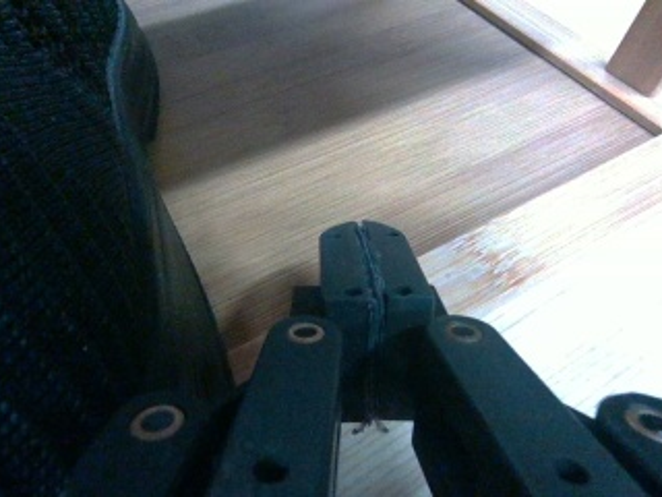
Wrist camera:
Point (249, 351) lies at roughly 3.7in from the camera.
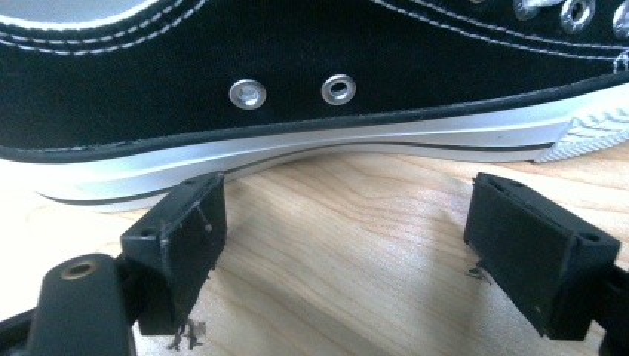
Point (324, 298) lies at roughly 4.9in from the camera.
